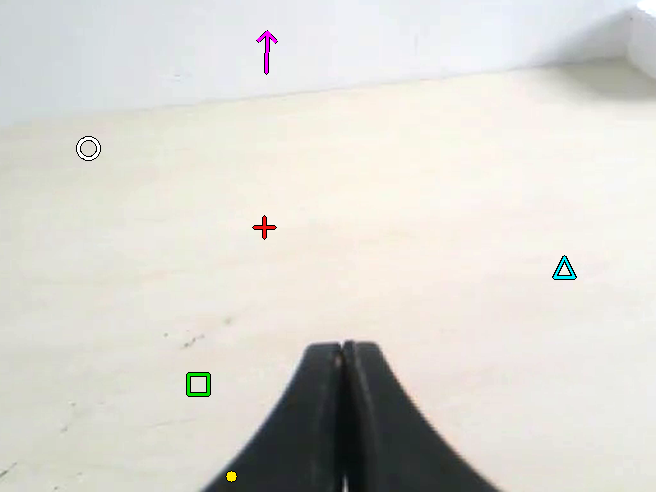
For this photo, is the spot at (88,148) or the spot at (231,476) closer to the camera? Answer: spot at (231,476)
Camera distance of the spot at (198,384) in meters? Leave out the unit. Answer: 0.346
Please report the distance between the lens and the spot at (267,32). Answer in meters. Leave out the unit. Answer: 0.626
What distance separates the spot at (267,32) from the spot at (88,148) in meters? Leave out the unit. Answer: 0.207
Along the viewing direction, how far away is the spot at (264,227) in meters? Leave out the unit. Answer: 0.466
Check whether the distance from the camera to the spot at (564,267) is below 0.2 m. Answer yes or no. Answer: No.
